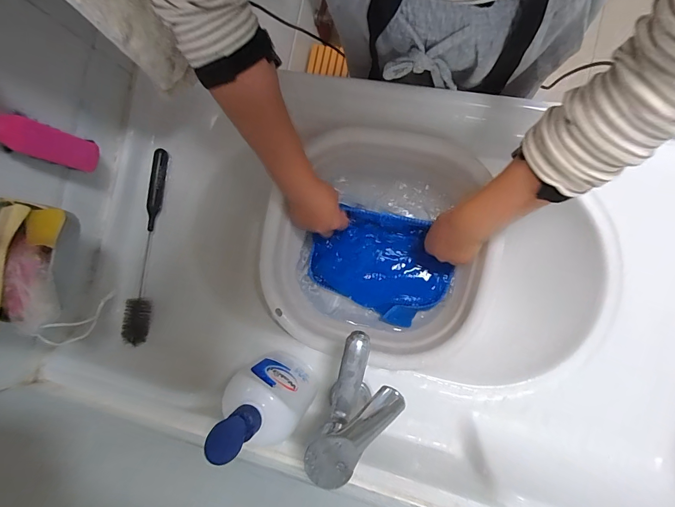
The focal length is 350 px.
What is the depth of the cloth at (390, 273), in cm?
55.4
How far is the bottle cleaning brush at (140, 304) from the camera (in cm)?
52.8
